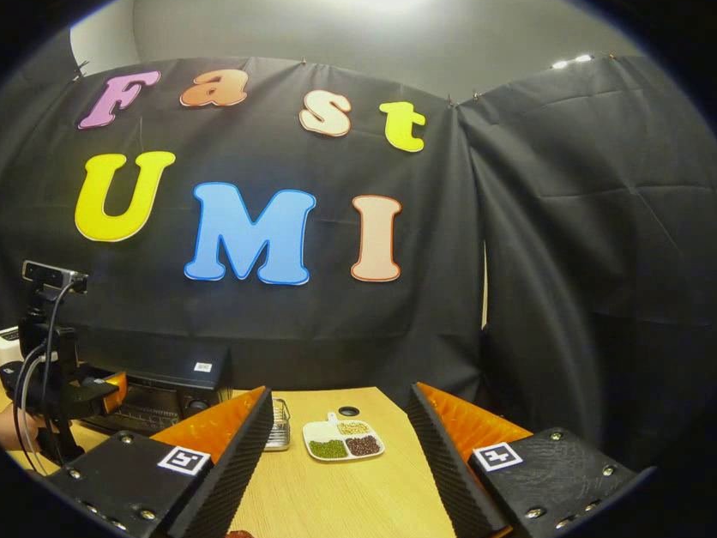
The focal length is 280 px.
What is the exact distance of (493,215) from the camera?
868 millimetres

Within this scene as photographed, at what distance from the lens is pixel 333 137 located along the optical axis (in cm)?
78.6

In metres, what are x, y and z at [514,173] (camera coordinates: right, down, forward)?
(0.556, -0.381, 0.810)

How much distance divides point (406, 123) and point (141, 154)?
0.917 metres

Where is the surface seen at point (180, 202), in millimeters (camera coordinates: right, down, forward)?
(-472, -209, 608)

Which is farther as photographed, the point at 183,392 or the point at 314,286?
the point at 314,286

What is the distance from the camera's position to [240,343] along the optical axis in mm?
651

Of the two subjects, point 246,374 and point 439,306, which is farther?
point 439,306

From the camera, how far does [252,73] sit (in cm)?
69.1

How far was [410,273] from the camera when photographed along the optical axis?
0.839 metres

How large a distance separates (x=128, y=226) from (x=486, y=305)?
115.1 centimetres

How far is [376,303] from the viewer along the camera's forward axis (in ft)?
2.596

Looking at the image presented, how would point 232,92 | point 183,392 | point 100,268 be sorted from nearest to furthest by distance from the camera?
point 183,392 → point 100,268 → point 232,92

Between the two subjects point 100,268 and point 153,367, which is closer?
point 153,367

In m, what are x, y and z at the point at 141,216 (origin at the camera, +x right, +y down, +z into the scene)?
(-0.582, -0.168, 0.562)

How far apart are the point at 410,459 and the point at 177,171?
37.98 inches

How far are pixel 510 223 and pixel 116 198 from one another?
4.016ft

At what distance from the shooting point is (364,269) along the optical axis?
0.786 meters

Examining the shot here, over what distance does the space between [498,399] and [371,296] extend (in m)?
0.622

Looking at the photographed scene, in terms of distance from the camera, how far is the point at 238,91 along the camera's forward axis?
2.191 ft

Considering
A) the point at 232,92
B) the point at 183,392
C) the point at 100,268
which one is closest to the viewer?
the point at 183,392

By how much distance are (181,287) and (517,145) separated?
1212 millimetres

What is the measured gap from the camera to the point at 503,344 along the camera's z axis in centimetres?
77.9
